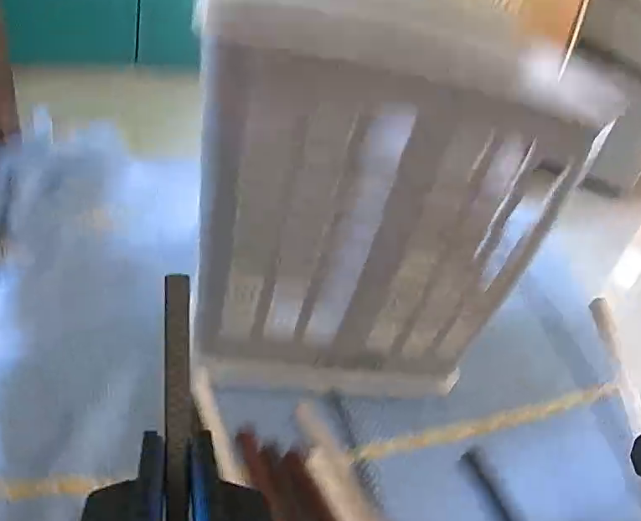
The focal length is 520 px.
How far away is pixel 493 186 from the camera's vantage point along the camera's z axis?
17.1 cm

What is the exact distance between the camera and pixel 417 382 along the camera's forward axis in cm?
23.9

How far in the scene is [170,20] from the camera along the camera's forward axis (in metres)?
1.329

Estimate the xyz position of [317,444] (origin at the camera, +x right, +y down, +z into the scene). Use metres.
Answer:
(0.001, 0.075, 0.203)

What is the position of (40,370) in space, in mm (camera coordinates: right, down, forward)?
(-113, 44, 185)

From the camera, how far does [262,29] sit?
127 mm

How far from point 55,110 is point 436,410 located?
4.229ft

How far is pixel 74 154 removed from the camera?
0.298m

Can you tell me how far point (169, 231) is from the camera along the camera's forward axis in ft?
0.893

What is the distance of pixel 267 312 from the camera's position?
0.200 metres

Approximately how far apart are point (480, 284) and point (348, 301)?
5.5cm

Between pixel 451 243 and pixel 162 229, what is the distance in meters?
0.159

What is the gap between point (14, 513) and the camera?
5.43 inches

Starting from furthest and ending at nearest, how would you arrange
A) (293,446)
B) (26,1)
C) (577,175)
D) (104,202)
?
(26,1), (104,202), (293,446), (577,175)

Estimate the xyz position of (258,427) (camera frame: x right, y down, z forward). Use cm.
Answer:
(-2.4, 6.8, 20.1)

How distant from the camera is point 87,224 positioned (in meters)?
0.256

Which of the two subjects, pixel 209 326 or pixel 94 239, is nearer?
pixel 209 326

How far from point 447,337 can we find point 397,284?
0.144 feet

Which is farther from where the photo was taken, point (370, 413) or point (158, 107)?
point (158, 107)

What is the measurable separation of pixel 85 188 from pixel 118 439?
16.4cm

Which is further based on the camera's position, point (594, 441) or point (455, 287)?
point (594, 441)

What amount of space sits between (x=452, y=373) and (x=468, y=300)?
5.5 centimetres

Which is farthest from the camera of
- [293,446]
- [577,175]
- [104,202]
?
[104,202]
